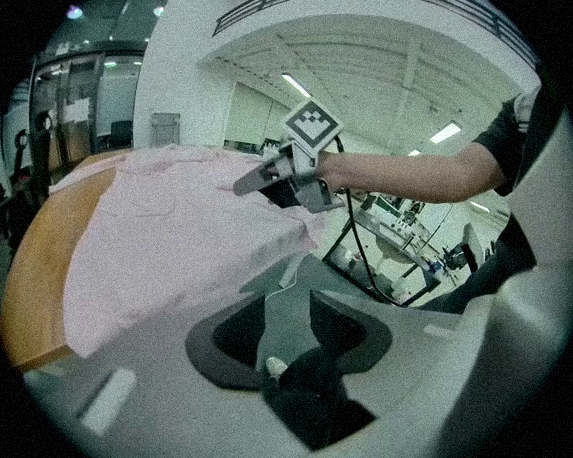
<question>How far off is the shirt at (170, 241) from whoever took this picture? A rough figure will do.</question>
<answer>Looks like 0.16 metres.</answer>
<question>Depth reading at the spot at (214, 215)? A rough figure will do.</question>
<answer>Somewhere near 0.23 metres.</answer>
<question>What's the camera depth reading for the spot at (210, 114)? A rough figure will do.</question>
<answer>Roughly 2.65 metres from the viewpoint.</answer>
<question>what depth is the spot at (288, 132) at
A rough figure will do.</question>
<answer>Approximately 0.15 metres.</answer>
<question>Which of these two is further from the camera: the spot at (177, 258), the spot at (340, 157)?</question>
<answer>The spot at (340, 157), by depth.</answer>
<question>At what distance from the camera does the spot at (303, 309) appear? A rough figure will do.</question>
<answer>The camera is 0.93 metres from the spot at (303, 309).</answer>
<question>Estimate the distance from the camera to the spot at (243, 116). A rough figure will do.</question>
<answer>Somewhere near 3.47 metres.</answer>
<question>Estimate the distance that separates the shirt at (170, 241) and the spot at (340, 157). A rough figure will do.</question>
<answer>Looks like 0.28 metres.</answer>
